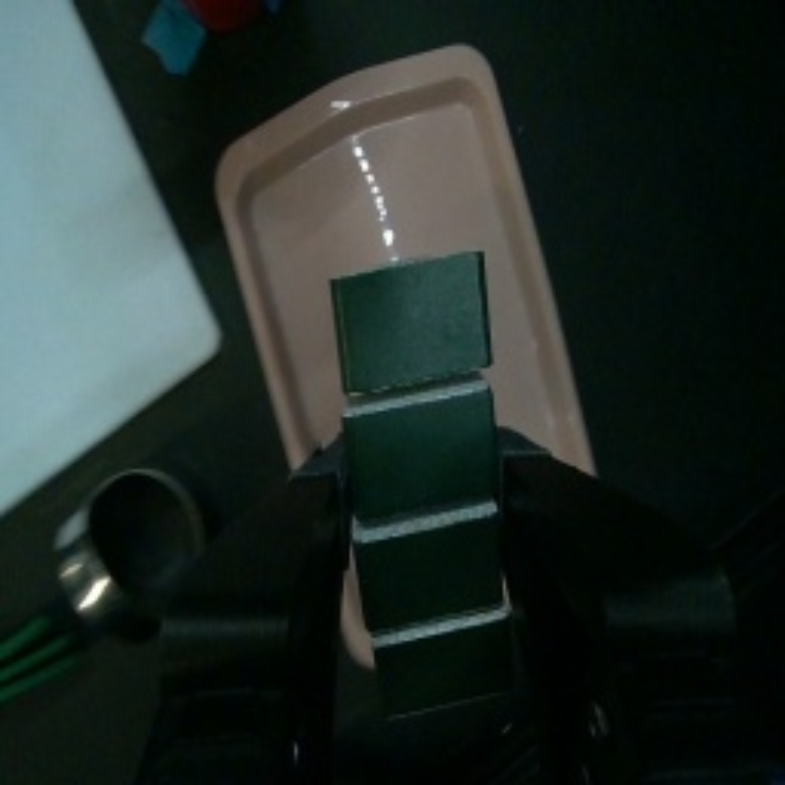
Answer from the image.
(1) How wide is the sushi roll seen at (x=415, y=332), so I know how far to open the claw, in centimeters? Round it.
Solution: 3 cm.
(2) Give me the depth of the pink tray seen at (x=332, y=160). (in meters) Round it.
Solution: 0.25 m.
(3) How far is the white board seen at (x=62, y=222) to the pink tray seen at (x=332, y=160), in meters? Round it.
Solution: 0.13 m.
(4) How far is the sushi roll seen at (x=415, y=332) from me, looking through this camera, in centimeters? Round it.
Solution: 10 cm.
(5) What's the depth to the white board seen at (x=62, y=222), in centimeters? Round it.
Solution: 23 cm.
